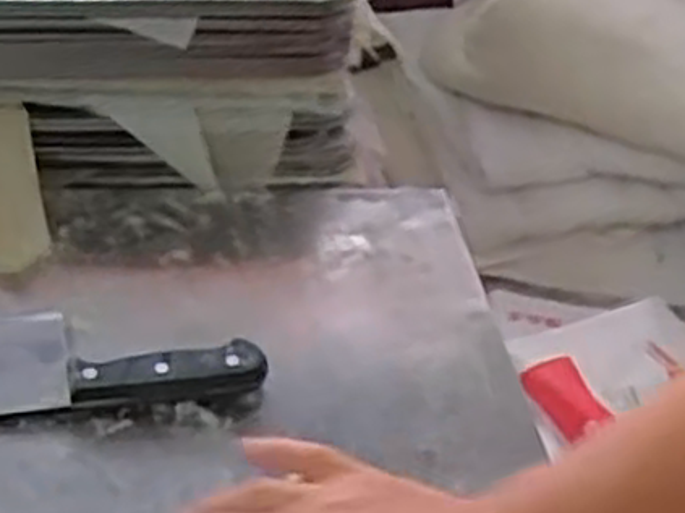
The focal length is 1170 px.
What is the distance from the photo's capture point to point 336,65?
829 mm

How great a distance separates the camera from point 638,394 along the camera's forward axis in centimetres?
168.3

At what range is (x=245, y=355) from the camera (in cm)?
65.3

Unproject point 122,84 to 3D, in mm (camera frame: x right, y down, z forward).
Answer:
(-153, -120, 799)

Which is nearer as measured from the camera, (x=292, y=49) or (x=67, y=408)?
(x=67, y=408)

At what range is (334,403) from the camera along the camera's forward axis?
0.663 meters

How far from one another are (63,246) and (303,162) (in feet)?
0.665

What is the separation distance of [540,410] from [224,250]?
91.3 cm

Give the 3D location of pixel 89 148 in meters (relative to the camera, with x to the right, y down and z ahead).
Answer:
(-0.180, -0.078, 0.819)

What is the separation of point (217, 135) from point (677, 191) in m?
1.287

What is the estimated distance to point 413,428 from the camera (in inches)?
25.87

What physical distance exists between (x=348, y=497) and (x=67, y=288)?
247 mm

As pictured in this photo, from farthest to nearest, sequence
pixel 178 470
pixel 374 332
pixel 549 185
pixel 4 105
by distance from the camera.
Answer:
pixel 549 185 → pixel 4 105 → pixel 374 332 → pixel 178 470

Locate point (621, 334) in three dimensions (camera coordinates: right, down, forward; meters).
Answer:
(0.396, 0.111, 1.757)

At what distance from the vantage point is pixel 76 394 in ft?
2.061

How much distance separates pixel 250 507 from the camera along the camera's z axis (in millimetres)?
539

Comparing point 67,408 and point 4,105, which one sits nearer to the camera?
point 67,408

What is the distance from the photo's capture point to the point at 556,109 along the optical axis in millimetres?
1844

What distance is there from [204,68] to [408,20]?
1.295 m

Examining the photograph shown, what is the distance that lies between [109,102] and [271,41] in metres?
0.121

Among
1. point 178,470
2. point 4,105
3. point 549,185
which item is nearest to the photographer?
point 178,470

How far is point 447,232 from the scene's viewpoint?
2.627 ft

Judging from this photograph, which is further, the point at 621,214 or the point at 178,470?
the point at 621,214
